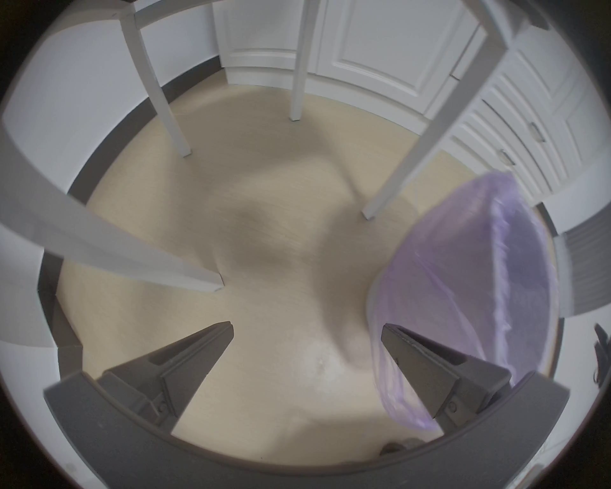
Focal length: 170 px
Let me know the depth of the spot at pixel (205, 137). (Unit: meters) about 0.376m
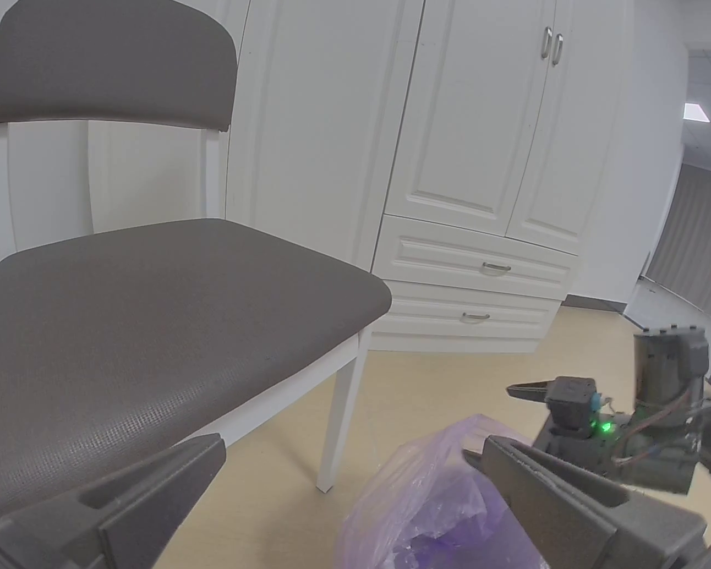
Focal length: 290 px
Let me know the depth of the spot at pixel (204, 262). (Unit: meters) about 0.278m
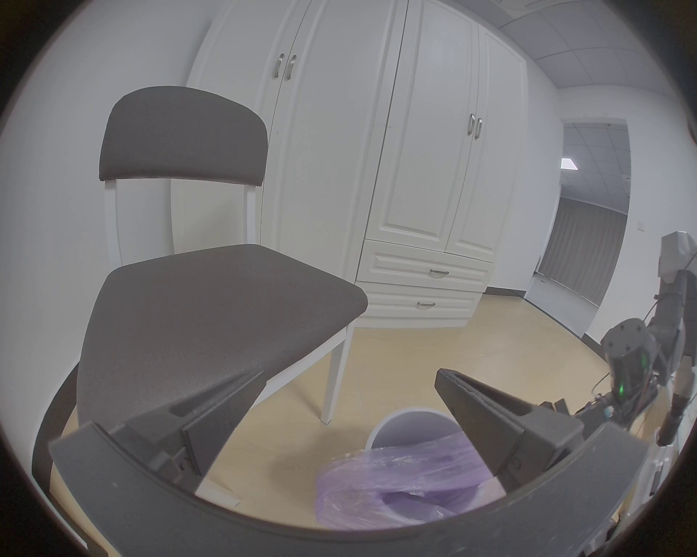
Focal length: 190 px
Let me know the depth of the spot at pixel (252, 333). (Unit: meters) about 0.176m
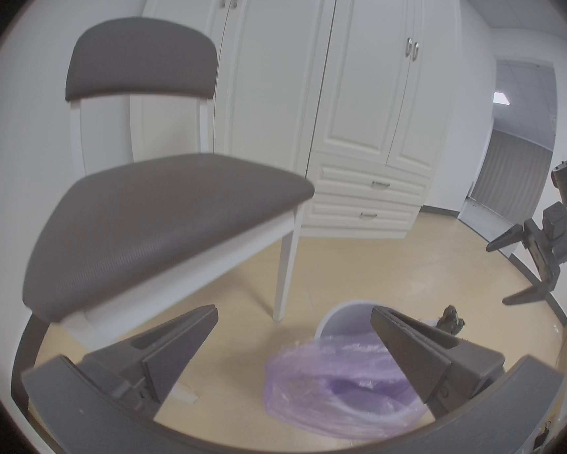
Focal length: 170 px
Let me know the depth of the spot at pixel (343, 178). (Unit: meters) about 0.744m
